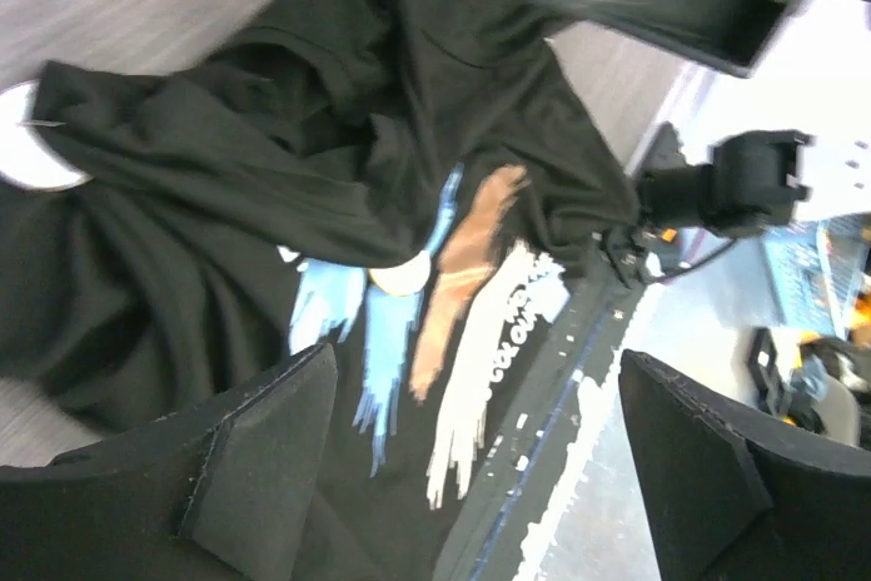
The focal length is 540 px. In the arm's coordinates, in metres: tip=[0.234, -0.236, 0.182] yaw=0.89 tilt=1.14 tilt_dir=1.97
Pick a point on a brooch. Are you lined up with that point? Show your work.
Brooch: at (23, 138)
Going straight down, the gripper lands at: (268, 344)
Offset right in the picture ≈ -0.085 m
Offset up in the picture ≈ 0.078 m
Picture right, in the arm's axes = (cos(yaw), sin(yaw)) = (cos(0.89), sin(0.89)) = (0.629, 0.777)
Picture up, in the arm's axes = (-sin(yaw), cos(yaw)) = (-0.777, 0.629)
Move = offset right · picture right + offset up · picture up = -0.085 · (0.629, 0.777) + 0.078 · (-0.777, 0.629) = (-0.114, -0.017) m
New position = tip + move = (0.234, -0.236) + (-0.114, -0.017) = (0.120, -0.253) m
Length of the move = √((-0.114)² + (-0.017)²) = 0.115 m
Lined up (within 0.02 m)? 0.115 ≥ 0.02, so no
